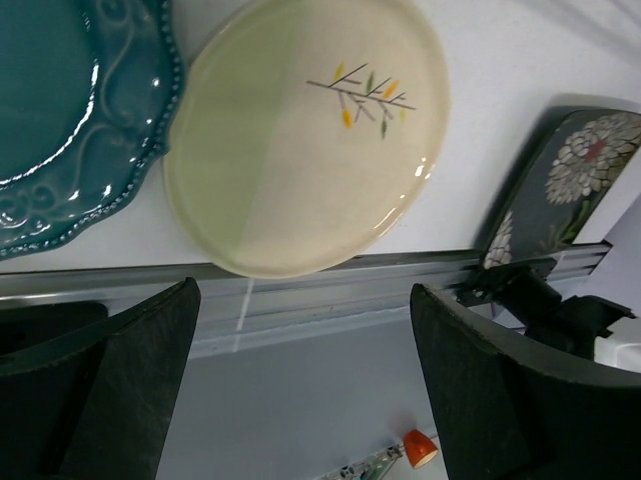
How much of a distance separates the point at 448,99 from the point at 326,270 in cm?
17.3

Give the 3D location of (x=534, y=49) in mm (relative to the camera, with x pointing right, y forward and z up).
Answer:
(175, 315, 157)

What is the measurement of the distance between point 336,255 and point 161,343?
231 millimetres

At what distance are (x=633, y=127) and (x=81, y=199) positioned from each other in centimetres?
53.6

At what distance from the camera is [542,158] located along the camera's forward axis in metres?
0.395

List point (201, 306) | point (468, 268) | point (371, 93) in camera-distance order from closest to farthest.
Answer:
point (371, 93), point (201, 306), point (468, 268)

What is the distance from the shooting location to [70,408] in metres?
0.074

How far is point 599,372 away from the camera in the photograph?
6.5 cm

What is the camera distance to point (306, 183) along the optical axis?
0.919 ft

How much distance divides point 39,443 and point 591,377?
92 millimetres

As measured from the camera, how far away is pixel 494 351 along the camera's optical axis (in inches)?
3.22

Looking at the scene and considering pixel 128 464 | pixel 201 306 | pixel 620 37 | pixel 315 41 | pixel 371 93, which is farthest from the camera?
pixel 620 37

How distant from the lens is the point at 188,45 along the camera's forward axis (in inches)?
7.71

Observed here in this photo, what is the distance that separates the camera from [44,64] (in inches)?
6.65

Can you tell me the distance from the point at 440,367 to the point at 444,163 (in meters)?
0.268

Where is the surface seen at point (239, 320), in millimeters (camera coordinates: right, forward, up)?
(-69, 343, -68)

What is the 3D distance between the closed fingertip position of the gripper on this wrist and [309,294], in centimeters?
22.0

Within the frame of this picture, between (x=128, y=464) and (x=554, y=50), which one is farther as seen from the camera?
(x=554, y=50)

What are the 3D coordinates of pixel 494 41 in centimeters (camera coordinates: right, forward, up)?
(13.1, 29.0, 15.1)

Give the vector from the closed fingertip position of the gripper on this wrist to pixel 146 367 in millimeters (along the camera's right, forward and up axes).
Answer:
(-41, -44, -16)

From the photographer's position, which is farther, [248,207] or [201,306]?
[201,306]

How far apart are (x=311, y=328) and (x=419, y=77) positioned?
0.253 metres

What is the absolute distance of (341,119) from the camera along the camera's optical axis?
260 mm

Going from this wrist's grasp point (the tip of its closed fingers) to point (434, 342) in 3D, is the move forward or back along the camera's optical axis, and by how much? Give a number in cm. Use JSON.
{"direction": "back", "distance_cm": 3.0}

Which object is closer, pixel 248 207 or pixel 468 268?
pixel 248 207

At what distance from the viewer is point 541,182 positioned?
42.8 cm

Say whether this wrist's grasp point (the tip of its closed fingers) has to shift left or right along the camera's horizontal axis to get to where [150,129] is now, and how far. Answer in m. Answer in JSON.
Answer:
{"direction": "left", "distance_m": 0.078}
